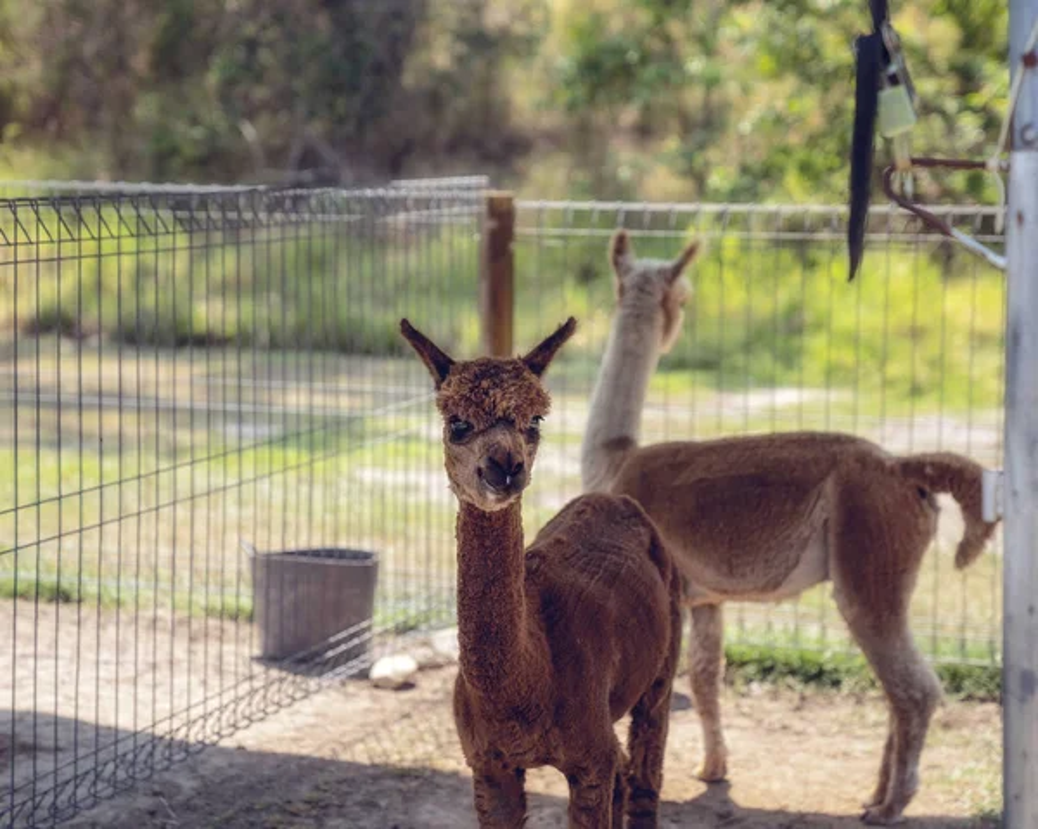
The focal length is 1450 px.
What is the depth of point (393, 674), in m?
6.402
